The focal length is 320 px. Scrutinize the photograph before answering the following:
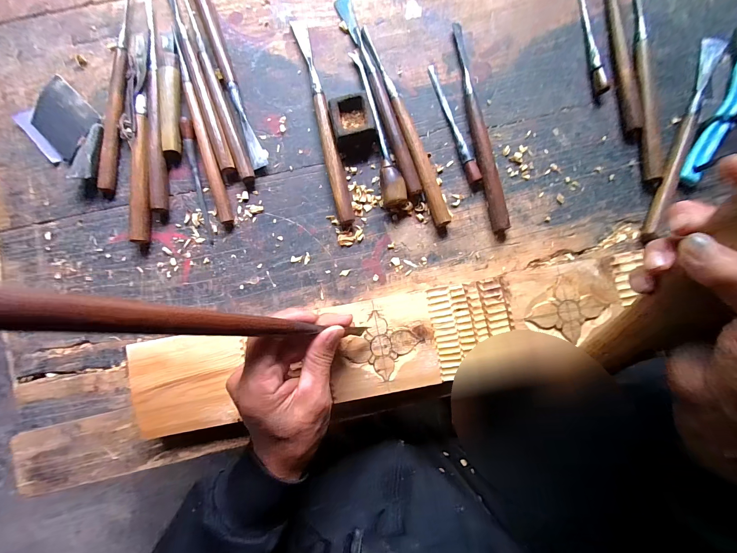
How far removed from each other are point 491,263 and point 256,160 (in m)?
0.299

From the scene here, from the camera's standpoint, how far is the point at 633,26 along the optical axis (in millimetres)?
386

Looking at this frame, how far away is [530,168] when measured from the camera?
0.376m

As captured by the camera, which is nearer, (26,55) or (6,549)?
(26,55)

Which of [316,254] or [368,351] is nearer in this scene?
[368,351]

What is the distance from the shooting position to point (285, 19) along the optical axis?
38.6 cm

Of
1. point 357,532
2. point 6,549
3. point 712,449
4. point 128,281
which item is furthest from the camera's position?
point 6,549

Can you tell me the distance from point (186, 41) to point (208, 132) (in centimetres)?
11.7

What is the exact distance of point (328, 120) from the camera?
0.364 m

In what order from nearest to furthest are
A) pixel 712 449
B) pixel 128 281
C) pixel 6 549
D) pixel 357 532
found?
pixel 712 449 → pixel 357 532 → pixel 128 281 → pixel 6 549

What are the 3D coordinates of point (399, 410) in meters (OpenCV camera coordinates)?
(0.045, 0.195, 0.461)

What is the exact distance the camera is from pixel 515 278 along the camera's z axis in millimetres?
337

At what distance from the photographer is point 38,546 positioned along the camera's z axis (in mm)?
798

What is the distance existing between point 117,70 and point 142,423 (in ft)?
1.327

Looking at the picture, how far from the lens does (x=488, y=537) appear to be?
0.340 metres

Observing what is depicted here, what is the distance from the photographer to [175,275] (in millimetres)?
367

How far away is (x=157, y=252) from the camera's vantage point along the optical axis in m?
0.369

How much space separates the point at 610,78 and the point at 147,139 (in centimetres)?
54.8

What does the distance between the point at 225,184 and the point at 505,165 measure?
0.334 meters

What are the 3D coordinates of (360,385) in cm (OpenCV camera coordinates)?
(-0.9, 11.4, 33.2)

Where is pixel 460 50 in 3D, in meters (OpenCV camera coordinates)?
(0.111, -0.274, 0.383)

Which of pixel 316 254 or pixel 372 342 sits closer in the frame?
pixel 372 342

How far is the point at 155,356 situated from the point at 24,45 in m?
0.415
